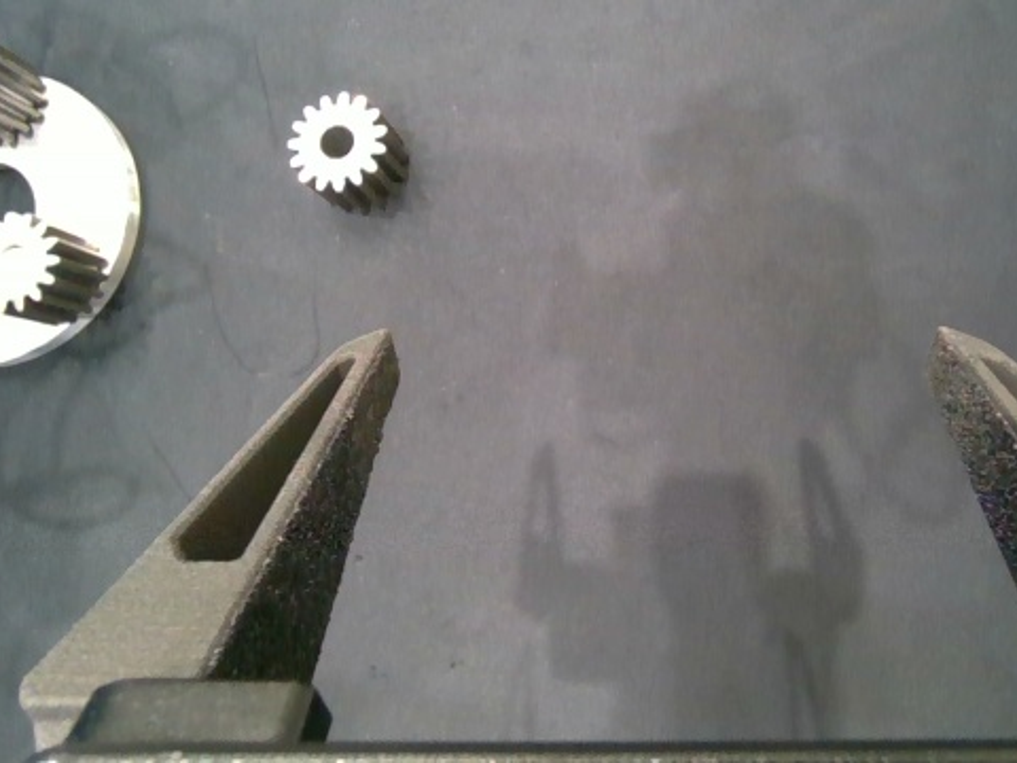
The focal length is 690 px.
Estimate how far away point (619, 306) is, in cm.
28.5
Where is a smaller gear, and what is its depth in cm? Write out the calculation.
Position in the image: (34, 265)
Edges: (11, 315), (54, 229)
Size in pixels = √((54 − 11)² + (315 − 229)²) = 96 px
Real size ≈ 3.8 cm
Distance from the camera = focal length × real size ÷ size in pixels = 690 × 3.8 ÷ 96 = 27.3 cm
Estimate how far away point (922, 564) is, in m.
0.26
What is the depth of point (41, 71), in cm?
32.5
